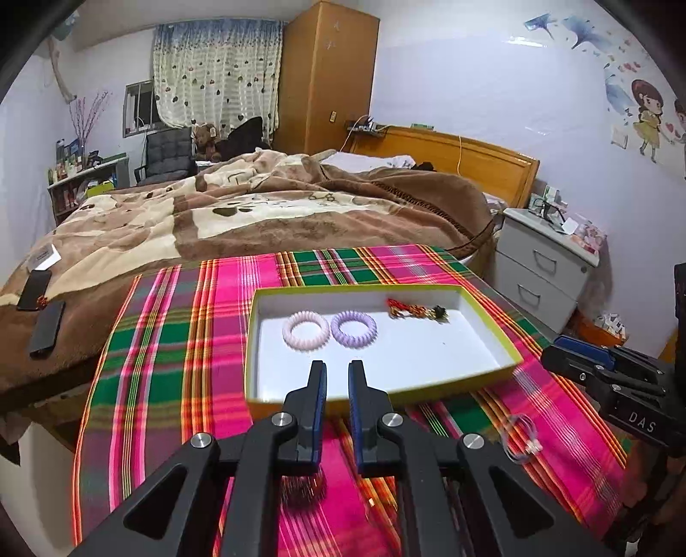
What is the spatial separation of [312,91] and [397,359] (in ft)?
6.734

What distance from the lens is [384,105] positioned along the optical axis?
1.647 meters

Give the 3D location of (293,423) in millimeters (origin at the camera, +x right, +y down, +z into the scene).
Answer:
(-14, 37, 73)

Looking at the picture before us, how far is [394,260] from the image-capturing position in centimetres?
46.6

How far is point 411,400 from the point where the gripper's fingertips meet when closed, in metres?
0.121

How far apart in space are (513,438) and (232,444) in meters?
0.256

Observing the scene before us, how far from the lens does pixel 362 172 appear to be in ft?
4.275

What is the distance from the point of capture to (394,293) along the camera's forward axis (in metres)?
0.335

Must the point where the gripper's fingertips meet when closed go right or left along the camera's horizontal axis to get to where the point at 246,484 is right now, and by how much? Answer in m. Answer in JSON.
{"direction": "left", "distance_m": 0.021}

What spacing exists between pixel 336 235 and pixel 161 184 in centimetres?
122.7

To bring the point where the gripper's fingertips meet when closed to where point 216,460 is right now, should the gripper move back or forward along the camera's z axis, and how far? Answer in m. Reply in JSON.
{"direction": "back", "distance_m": 0.073}

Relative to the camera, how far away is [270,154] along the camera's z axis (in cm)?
128.2

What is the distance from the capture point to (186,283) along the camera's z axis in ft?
1.125

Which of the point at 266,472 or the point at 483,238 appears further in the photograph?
the point at 483,238

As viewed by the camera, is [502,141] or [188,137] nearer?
[502,141]

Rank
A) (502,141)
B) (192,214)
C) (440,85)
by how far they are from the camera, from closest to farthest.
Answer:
(192,214) < (502,141) < (440,85)

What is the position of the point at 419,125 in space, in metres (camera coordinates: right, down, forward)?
(0.542, -1.187, 1.454)

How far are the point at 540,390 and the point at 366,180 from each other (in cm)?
115.6

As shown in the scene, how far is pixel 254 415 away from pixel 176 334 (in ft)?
0.493

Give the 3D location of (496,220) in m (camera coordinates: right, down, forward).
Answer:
(0.614, -0.313, 0.871)

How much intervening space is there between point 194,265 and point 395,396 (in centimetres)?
36.5

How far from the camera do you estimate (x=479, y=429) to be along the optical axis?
203 mm

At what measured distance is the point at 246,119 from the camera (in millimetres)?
2017

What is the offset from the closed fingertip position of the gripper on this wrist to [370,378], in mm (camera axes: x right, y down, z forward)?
(30, 42, 115)

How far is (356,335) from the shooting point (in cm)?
29.2

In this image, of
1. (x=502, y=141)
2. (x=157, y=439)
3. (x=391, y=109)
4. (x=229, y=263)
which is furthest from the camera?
(x=391, y=109)
